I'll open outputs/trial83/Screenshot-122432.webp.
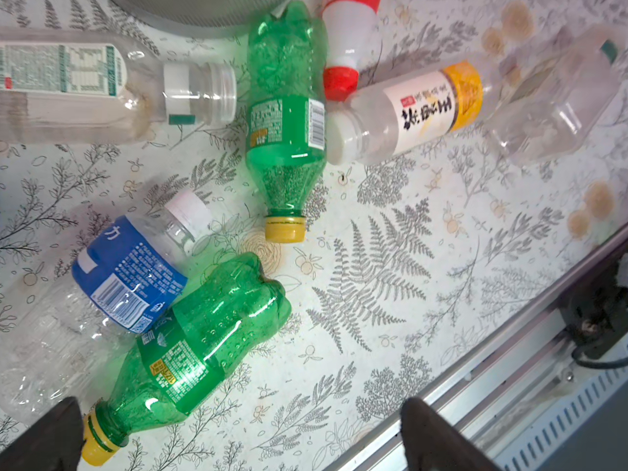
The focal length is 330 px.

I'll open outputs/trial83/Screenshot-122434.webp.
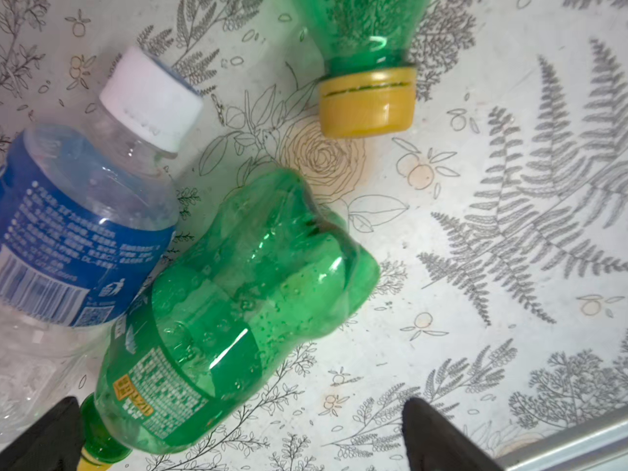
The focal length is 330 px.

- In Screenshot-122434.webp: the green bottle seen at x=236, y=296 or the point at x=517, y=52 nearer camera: the green bottle seen at x=236, y=296
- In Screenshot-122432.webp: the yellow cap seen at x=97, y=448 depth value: 18.4 cm
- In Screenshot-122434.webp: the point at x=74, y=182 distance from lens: 8.6 cm
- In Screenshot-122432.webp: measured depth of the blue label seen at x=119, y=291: 17.4 cm
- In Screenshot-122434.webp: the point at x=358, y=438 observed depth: 19.6 cm
